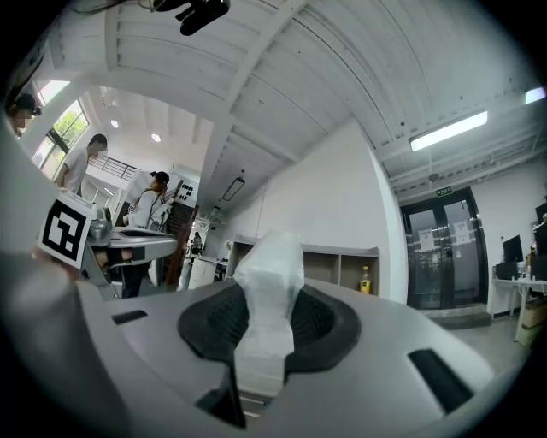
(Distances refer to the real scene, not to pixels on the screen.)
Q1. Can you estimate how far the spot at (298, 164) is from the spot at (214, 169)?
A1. roughly 1.85 metres

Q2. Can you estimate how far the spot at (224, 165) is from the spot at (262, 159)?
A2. roughly 0.86 metres

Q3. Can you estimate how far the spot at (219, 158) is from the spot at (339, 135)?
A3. roughly 2.10 metres

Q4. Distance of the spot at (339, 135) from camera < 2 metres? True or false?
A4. true

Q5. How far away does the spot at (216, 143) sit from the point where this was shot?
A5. The depth is 1.77 metres.

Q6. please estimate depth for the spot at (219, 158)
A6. Somewhere near 2.29 metres.

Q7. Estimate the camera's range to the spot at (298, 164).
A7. 1.89 metres.

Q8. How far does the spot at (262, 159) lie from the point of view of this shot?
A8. Its depth is about 2.23 metres.

